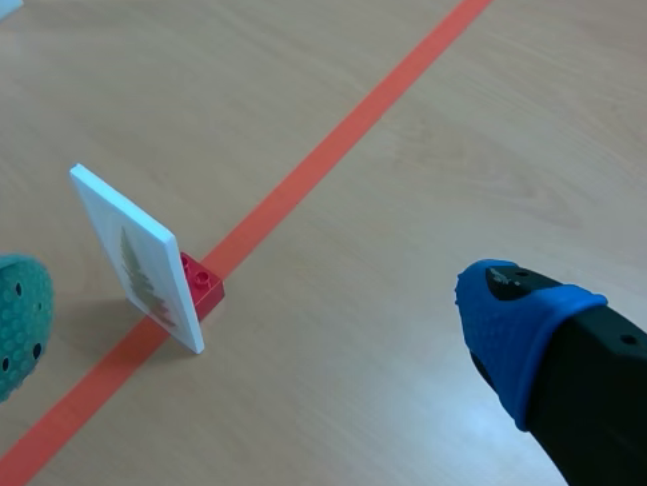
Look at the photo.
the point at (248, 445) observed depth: 27.0 centimeters
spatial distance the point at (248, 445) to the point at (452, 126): 26.0 centimeters
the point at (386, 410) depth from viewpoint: 28.2 centimeters
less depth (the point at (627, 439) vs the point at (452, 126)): The point at (627, 439)
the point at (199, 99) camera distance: 39.4 centimeters
